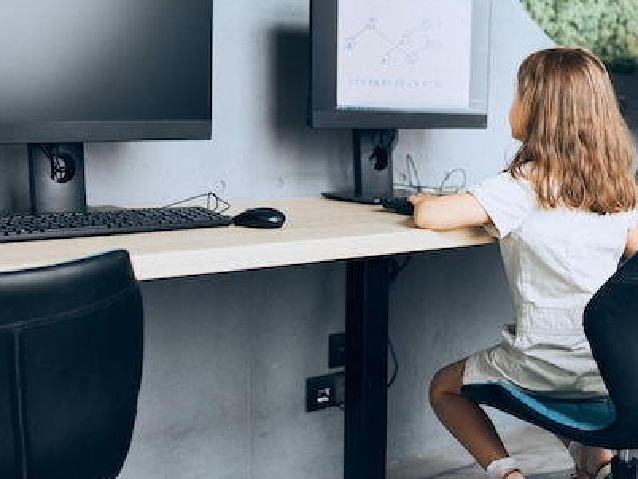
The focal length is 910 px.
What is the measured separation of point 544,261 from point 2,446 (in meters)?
1.06

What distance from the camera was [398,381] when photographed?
8.77ft

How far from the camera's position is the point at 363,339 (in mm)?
1831

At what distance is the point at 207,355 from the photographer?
7.49 feet

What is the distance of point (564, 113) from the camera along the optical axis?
5.86ft

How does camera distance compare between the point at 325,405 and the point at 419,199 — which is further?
the point at 325,405

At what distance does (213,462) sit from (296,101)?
0.94 m

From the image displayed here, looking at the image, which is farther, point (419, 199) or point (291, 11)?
point (291, 11)

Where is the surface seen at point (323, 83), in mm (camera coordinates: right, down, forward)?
(12, -370, 2156)

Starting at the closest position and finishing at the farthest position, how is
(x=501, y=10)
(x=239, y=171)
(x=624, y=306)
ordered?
(x=624, y=306) < (x=239, y=171) < (x=501, y=10)

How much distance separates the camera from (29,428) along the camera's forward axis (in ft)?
4.03

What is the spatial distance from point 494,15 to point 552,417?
4.73 feet

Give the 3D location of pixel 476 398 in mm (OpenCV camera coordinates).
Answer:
(328, 331, 1885)

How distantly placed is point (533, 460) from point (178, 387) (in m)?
1.13

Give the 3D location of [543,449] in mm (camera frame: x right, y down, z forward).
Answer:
(694, 650, 2797)

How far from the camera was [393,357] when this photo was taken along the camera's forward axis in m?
2.63

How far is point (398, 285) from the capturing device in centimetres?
263

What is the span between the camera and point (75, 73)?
5.84 feet

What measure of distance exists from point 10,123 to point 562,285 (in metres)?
1.11

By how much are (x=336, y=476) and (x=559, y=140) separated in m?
1.24

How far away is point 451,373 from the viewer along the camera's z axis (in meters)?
2.02

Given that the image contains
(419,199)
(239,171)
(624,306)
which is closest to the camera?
(624,306)
